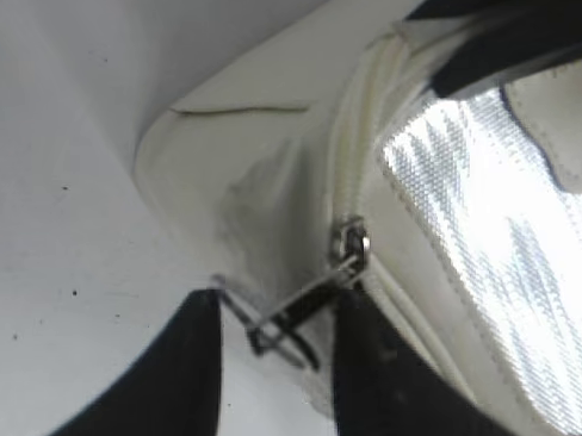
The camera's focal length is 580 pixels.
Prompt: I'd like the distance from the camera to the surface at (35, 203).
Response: Around 8.4 in.

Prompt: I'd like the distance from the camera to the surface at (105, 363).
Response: Around 9.1 in.

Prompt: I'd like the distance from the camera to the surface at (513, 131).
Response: Around 5.6 in.

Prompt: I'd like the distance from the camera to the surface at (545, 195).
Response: Around 5.9 in.

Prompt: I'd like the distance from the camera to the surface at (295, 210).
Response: Around 5.0 in.

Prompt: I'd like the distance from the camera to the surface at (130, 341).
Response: Around 9.2 in.

